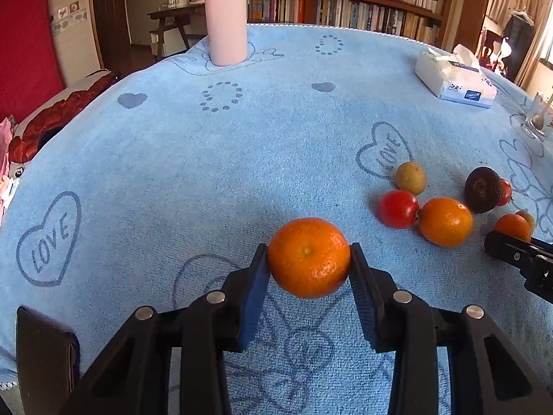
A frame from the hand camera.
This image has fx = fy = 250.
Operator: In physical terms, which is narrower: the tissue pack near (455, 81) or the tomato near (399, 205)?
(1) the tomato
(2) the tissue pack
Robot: (1) the tomato
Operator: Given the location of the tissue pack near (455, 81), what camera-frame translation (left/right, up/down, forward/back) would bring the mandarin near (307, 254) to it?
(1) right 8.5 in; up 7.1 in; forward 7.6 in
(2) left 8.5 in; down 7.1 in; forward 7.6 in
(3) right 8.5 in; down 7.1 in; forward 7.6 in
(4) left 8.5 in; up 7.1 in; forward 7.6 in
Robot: (1) right 8.5 in; up 7.1 in; forward 7.6 in
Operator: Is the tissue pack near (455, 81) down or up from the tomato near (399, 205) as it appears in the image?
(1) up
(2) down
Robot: (1) up
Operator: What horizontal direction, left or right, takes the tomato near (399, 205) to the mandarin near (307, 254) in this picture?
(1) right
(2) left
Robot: (2) left
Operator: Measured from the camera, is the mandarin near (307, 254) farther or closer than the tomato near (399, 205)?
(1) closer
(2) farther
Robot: (1) closer
